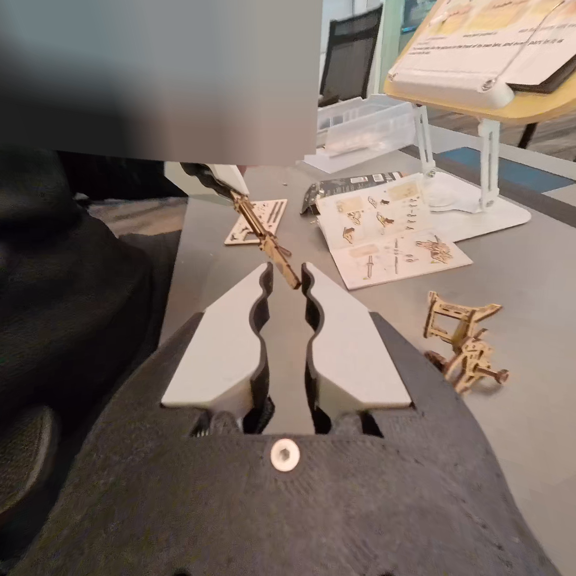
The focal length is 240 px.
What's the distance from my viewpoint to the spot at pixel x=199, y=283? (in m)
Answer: 0.38 metres
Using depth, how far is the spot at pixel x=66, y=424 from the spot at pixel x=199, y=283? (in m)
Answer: 0.22 metres
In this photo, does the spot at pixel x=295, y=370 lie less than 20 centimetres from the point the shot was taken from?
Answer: no
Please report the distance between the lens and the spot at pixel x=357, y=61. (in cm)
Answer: 140 centimetres
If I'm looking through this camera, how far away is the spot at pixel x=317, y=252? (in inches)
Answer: 15 inches
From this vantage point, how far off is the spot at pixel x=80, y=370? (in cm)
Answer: 22 centimetres
